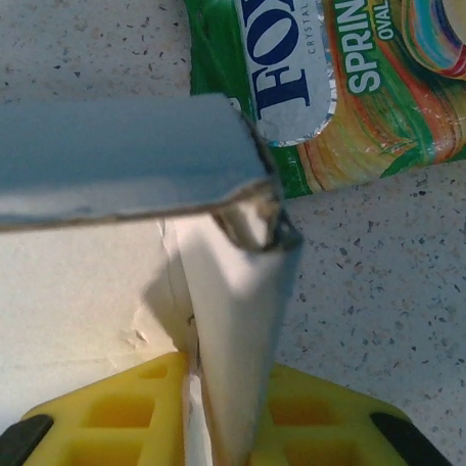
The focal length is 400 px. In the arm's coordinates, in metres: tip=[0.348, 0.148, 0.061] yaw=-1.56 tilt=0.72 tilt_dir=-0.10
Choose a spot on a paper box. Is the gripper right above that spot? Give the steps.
Paper box: pixel (54, 241)
Spot straight below the gripper: (194, 359)
Gap right in the image ≈ -0.046 m
Gap up in the image ≈ 0.037 m
Image right, in the arm's axes = (cos(yaw), sin(yaw)) = (cos(-1.56), sin(-1.56)) = (0.011, -1.000)
Image up, in the arm's axes = (-sin(yaw), cos(yaw)) = (1.000, 0.011)
Move = gap right · image right + gap up · image up = -0.046 · (0.011, -1.000) + 0.037 · (1.000, 0.011) = (0.036, 0.046) m
Goal = tip + move = (0.348, 0.148) + (0.036, 0.046) = (0.384, 0.194) m
Length of the move = √(0.036² + 0.046²) = 0.058 m
Lined up (within 0.02 m)? 0.058 ≥ 0.02, so no
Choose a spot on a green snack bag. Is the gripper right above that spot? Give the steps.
Green snack bag: pixel (363, 75)
Spot straight below the gripper: (194, 359)
Gap right in the image ≈ 0.057 m
Gap up in the image ≈ 0.095 m
Image right, in the arm's axes = (cos(yaw), sin(yaw)) = (cos(-1.56), sin(-1.56)) = (0.011, -1.000)
Image up, in the arm's axes = (-sin(yaw), cos(yaw)) = (1.000, 0.011)
Move = gap right · image right + gap up · image up = 0.057 · (0.011, -1.000) + 0.095 · (1.000, 0.011) = (0.096, -0.056) m
Goal = tip + move = (0.348, 0.148) + (0.096, -0.056) = (0.444, 0.092) m
Length of the move = √(0.096² + (-0.056)²) = 0.111 m
Lined up (within 0.02 m)? 0.111 ≥ 0.02, so no
